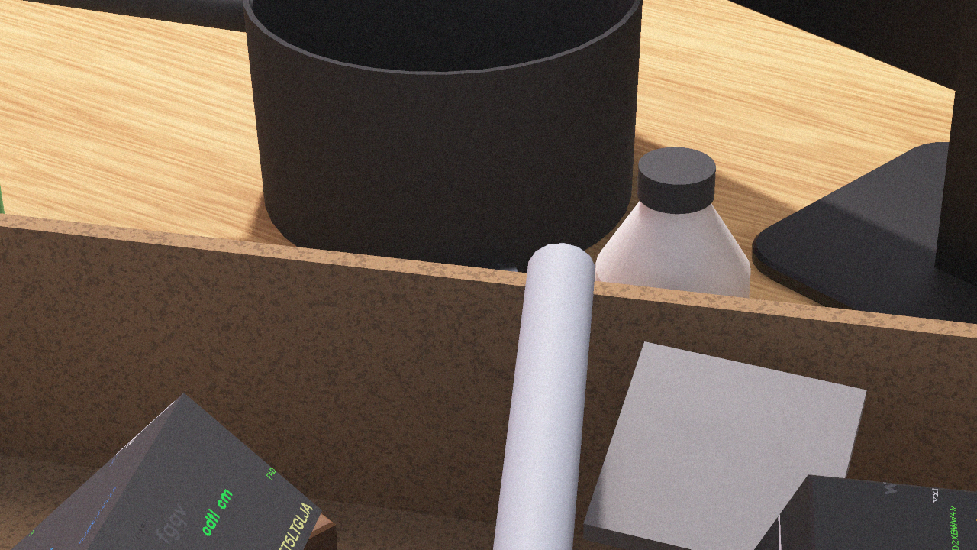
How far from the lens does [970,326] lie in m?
0.769

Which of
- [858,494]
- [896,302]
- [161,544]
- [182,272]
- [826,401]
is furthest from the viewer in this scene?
[896,302]

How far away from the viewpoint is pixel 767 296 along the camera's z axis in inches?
39.78

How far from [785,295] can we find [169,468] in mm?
441

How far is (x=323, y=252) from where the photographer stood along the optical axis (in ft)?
2.686

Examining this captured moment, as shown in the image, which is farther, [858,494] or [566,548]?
[566,548]

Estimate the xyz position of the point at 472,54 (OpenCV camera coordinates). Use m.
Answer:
(-0.009, -0.123, 1.169)

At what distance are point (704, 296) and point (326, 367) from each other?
157 mm

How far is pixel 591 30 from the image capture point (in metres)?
1.119

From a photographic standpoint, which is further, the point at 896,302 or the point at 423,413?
the point at 896,302

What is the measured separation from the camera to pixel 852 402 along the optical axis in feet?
2.432

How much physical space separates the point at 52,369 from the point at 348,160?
194 millimetres

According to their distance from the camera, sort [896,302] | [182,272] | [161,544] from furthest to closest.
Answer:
[896,302] → [182,272] → [161,544]

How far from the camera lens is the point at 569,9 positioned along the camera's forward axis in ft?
3.698

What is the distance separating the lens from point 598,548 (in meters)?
0.846

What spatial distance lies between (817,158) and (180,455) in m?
0.559

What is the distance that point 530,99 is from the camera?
978mm

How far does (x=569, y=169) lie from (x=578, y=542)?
0.228m

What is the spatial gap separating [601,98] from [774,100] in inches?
8.13

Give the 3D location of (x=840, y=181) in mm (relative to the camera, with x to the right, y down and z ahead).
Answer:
(186, -49, 1104)

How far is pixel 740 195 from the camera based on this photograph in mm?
1093

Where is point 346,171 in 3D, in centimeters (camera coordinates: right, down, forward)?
(-6.8, -4.9, 100.1)
